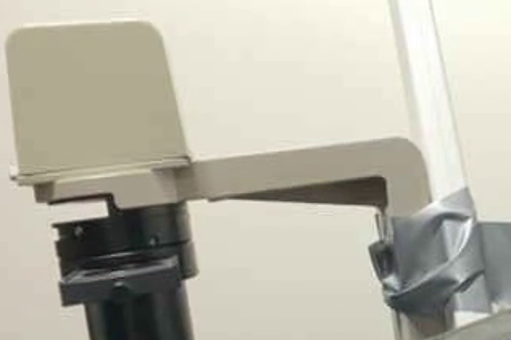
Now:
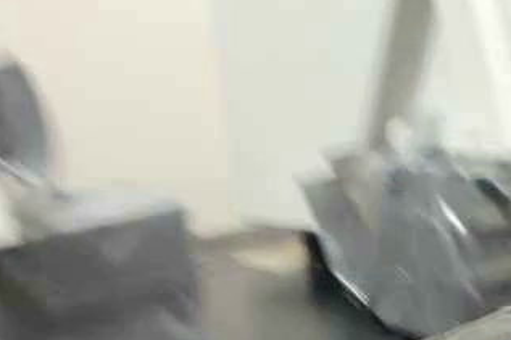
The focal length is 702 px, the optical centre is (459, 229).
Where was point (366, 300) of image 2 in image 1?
out of view
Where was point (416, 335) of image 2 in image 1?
out of view
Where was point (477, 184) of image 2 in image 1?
out of view
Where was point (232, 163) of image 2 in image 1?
out of view
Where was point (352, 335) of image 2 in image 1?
out of view
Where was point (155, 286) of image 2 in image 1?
out of view
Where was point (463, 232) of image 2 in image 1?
out of view
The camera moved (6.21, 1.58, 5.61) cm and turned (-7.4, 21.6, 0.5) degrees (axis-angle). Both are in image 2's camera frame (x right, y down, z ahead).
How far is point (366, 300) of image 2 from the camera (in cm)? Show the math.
Match in image 1: out of view, so can't triangulate
Depth ≈ 49.9 cm
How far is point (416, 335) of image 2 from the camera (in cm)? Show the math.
Match in image 1: out of view, so can't triangulate
Depth ≈ 44.7 cm
